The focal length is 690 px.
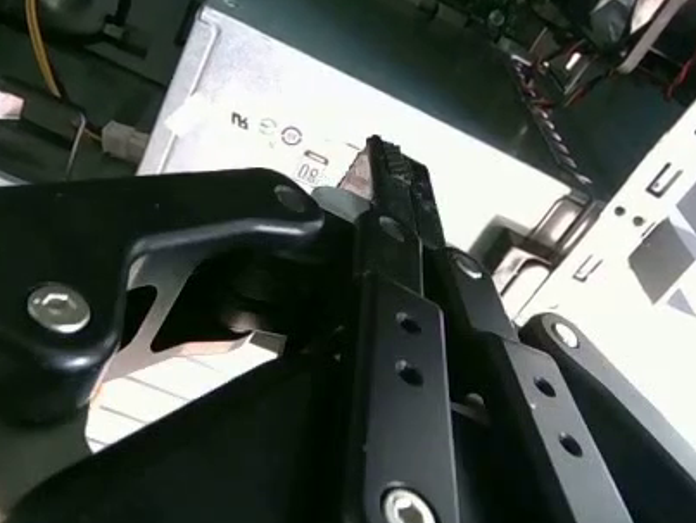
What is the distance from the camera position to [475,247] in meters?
0.238

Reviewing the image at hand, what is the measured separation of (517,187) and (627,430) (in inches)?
5.19

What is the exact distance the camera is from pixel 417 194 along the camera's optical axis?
0.485 ft

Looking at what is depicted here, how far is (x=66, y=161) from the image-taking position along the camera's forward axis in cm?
22.7

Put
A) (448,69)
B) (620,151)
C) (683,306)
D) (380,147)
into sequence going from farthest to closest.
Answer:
(683,306) → (448,69) → (620,151) → (380,147)

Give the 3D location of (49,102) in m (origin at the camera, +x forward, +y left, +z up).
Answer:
(0.219, 0.098, 0.052)

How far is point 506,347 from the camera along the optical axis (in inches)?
4.04

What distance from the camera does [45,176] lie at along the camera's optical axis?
0.227m

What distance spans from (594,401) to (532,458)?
3.1 cm

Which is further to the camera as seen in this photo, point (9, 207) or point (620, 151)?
point (620, 151)

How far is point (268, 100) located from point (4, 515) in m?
0.163

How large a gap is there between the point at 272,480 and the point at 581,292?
0.601ft

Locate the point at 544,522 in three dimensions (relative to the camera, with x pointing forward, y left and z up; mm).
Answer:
(77, -22, -29)

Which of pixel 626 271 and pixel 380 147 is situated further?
pixel 626 271

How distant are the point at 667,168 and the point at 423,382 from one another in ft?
0.504

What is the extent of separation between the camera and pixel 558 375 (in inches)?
4.05

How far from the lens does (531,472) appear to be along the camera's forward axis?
3.23 inches

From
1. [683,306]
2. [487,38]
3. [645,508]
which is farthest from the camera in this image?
[683,306]

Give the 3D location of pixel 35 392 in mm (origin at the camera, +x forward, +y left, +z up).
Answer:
(72, 33, -14)

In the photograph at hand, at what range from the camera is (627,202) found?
0.213 metres

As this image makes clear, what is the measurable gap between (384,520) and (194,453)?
21 mm

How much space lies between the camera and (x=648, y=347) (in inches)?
18.50

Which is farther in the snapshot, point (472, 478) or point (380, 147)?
point (380, 147)
